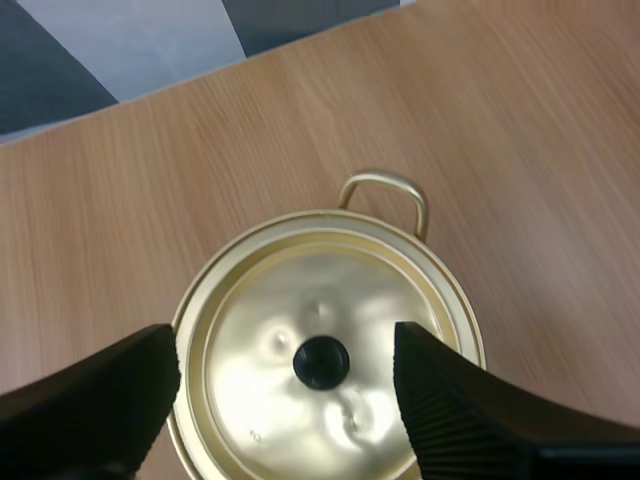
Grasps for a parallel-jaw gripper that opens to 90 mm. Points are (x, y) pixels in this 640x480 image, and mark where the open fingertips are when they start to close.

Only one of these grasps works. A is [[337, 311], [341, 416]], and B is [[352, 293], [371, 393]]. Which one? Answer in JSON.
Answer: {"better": "A", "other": "slips"}

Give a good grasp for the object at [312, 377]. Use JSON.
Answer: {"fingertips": [[321, 316], [333, 412]]}

